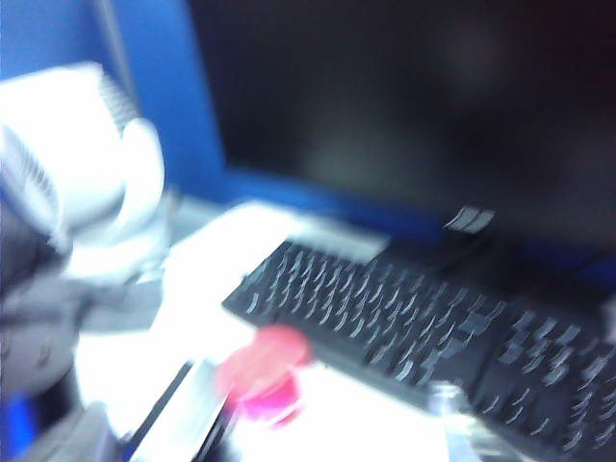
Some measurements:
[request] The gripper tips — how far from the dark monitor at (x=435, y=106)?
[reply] 322 millimetres
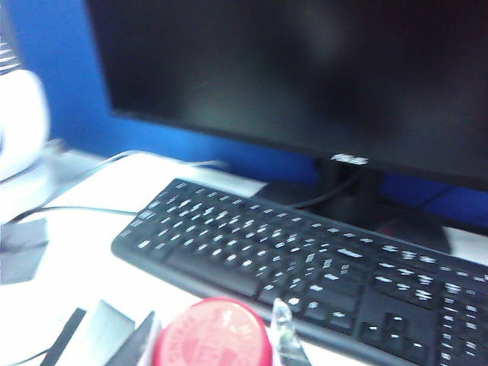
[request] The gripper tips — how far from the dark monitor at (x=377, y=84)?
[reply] 271 millimetres
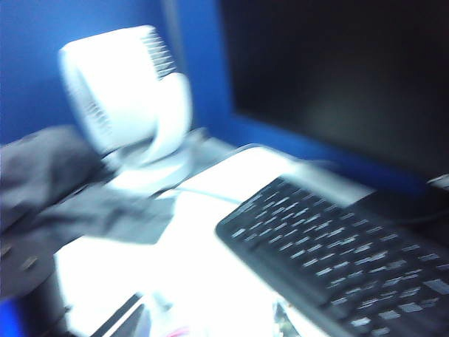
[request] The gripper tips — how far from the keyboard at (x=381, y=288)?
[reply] 309 millimetres
